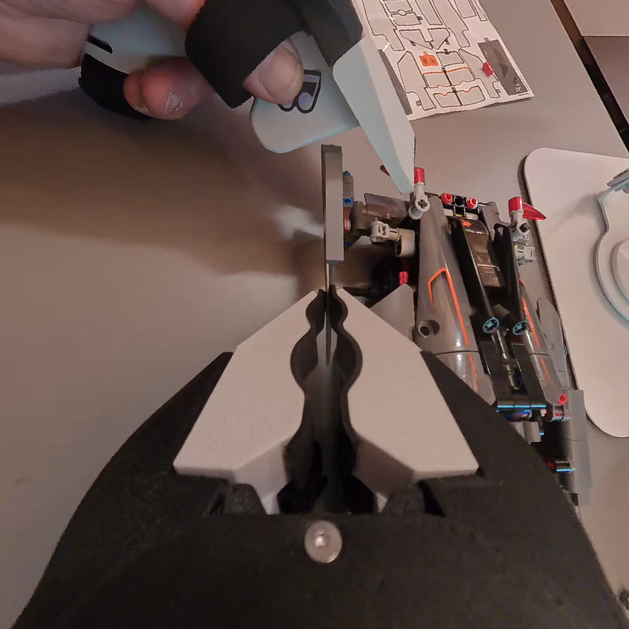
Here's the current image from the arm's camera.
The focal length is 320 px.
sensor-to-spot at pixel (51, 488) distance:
140mm.
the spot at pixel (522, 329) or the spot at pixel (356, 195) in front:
The spot at pixel (522, 329).
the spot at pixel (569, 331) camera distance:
218mm.
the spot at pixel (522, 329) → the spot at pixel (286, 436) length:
123mm.
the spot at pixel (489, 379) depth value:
127mm.
